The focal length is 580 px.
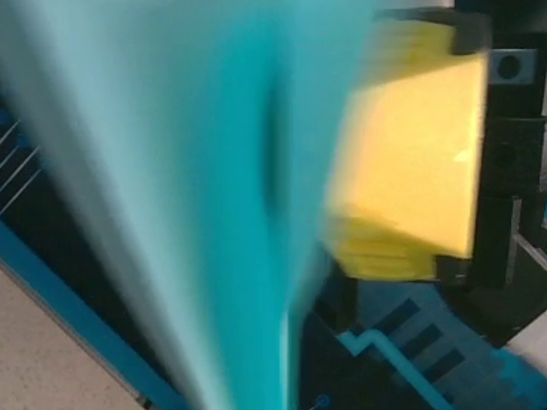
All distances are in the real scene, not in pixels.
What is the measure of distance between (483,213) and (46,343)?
54.9 centimetres

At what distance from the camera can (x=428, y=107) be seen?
9.1 cm

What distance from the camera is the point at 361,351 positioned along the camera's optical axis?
698 millimetres

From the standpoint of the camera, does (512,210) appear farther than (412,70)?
Yes

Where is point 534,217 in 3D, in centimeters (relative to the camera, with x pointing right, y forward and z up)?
(10.6, 23.5, -0.5)

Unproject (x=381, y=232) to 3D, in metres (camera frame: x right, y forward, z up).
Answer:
(0.017, 0.091, -0.004)

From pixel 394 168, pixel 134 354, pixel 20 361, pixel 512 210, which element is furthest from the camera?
pixel 134 354

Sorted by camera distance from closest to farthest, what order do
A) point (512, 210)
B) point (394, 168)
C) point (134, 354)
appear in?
point (394, 168)
point (512, 210)
point (134, 354)

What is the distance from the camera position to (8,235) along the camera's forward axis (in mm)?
702

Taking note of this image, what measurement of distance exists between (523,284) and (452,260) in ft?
0.552

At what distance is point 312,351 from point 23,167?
16.46 inches

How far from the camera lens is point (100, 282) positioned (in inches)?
28.26

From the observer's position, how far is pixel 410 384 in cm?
69.6

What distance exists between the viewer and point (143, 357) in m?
0.728

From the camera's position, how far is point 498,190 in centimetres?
16.0

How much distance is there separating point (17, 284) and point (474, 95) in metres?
0.634

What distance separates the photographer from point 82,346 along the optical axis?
2.135 feet

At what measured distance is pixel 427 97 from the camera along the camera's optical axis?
0.091 m

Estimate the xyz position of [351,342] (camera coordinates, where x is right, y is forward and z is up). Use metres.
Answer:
(0.095, 0.697, -0.169)

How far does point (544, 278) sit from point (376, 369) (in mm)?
482

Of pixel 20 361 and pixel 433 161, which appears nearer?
pixel 433 161

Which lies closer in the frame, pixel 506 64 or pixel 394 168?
pixel 394 168

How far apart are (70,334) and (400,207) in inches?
24.83
